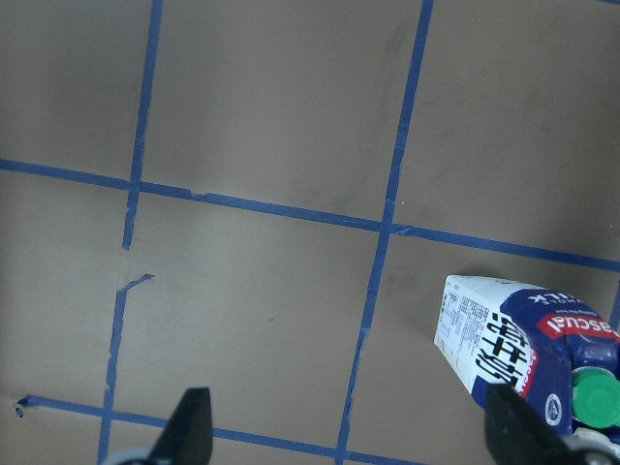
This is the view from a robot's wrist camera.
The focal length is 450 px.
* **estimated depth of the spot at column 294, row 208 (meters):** 0.434
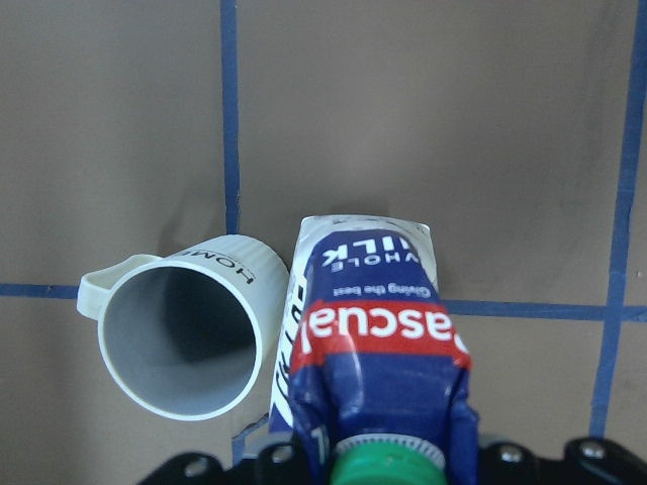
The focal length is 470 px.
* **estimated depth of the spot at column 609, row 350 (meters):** 0.299
